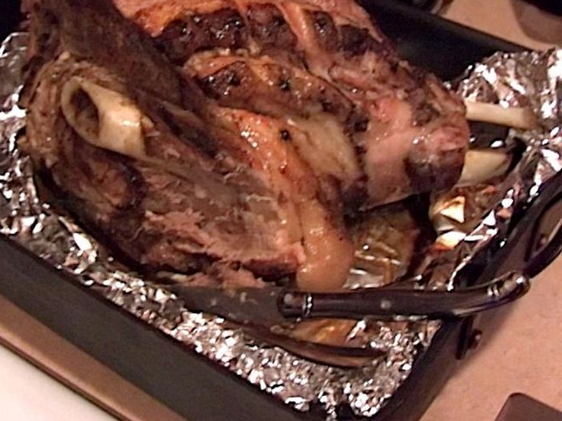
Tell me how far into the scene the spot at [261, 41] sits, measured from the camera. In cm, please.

90.4 centimetres.

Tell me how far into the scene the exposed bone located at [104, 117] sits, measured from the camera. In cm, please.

93.1 centimetres.

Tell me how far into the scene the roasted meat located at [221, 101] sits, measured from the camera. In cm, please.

87.9 centimetres.

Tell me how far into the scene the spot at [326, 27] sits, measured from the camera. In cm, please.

92.1 centimetres.

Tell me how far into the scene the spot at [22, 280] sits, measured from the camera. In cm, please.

92.6 centimetres.

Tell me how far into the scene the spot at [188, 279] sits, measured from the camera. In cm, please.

93.8 centimetres.

